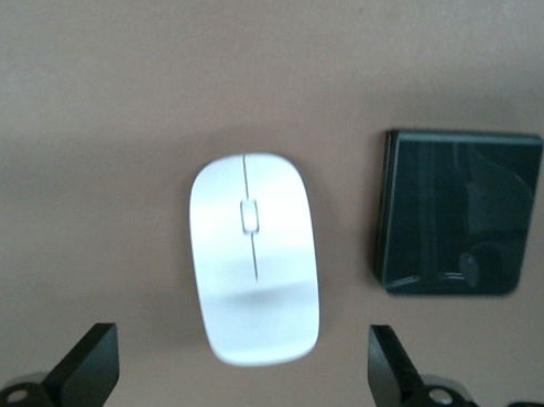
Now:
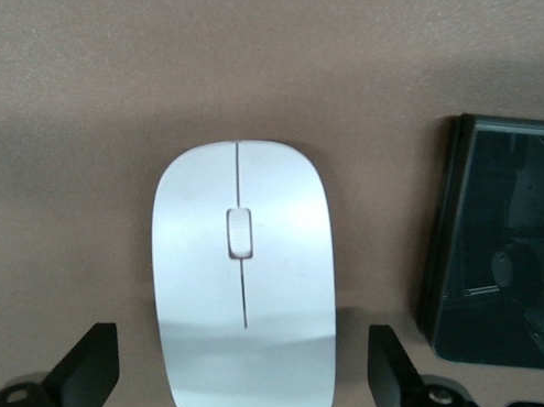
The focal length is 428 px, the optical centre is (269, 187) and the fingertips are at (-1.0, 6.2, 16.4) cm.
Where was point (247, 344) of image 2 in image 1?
[258, 293]
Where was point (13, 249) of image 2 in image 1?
[84, 240]
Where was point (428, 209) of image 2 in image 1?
[374, 195]
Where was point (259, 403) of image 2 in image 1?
[268, 336]
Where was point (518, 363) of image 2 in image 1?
[440, 294]
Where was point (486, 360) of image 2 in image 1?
[421, 293]
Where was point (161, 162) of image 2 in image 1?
[191, 171]
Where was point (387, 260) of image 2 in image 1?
[349, 229]
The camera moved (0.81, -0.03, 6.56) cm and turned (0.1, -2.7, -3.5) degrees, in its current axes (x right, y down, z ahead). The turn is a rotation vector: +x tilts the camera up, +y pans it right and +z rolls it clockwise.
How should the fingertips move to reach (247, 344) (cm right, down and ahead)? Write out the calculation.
Same point in image 1: (258, 293)
Lens distortion: small
Corrected for the turn = (258, 293) rotated by (-0.1, 2.7, 3.5) degrees = (272, 293)
Disparity in y = 293 − 344 = -51 px
Pixels from centre = 293 − 187 = 106 px
Depth = (focal length × move down − pixels from centre × move ahead) ÷ disparity = (428 × (-0.03) − 106 × 6.56) ÷ (-51) = (-12.84 − 695.36) ÷ (-51) = -708.2 ÷ (-51) = 13.9 cm
Right of the camera = (x − centre x) × depth ÷ focal length = (247 − 269) × 13.9 ÷ 428 = -0.7 cm
Down from the camera = (y − centre y) × depth ÷ focal length = (344 − 187) × 13.9 ÷ 428 = 5.1 cm
Offset = (right, down, depth) − fingertips = (-0.7, 5.1, 13.9) − (-1.0, 6.2, 16.4) = (0.3, -1.1, -2.5) cm
Is that point where the fingertips would close? maybe
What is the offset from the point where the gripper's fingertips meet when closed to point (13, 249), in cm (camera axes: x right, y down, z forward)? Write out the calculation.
Same point in image 1: (84, 240)
Lens distortion: small
Corrected for the turn = (84, 240) rotated by (-0.1, 2.7, 3.5) degrees = (105, 229)
Disparity in x = 105 − 13 = 92 px
Pixels from centre = 105 − 269 = -164 px
Depth = (focal length × move right − pixels from centre × move ahead) ÷ disparity = (428 × 0.81 − (-164) × 6.56) ÷ 92 = (346.68 − (-1075.84)) ÷ 92 = 1422.52 ÷ 92 = 15.5 cm
Right of the camera = (x − centre x) × depth ÷ focal length = (13 − 269) × 15.5 ÷ 428 = -9.3 cm
Down from the camera = (y − centre y) × depth ÷ focal length = (249 − 187) × 15.5 ÷ 428 = 2.2 cm
Offset = (right, down, depth) − fingertips = (-9.3, 2.2, 15.5) − (-1.0, 6.2, 16.4) = (-8.3, -4.0, -0.9) cm
Is that point where the fingertips would close? no
